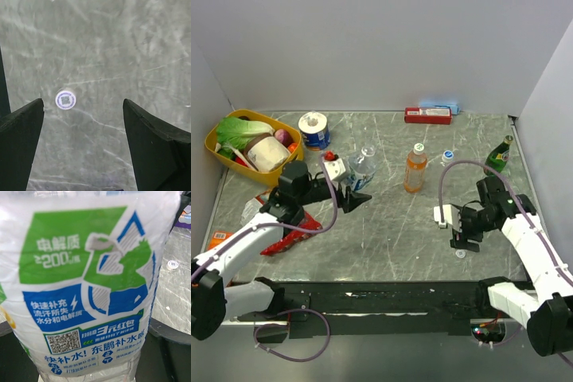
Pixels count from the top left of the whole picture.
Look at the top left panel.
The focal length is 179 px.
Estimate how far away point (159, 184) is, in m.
0.07
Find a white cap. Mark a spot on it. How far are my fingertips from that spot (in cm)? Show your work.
Where the fingertips would meet: pixel (82, 103), depth ≈ 14.9 cm
White cap: pixel (66, 99), depth ≈ 25.0 cm
Ahead = object depth − fingertip depth = 25.0 − 14.9 = 10.1 cm
Right of the fingertips ≈ -2.6 cm
Down from the fingertips ≈ 0.7 cm
Distance = √(ahead² + right² + down²) = √(10.1² + (-2.6)² + 0.7²) = 10.5 cm
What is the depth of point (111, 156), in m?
0.30
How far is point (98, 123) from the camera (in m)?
0.28
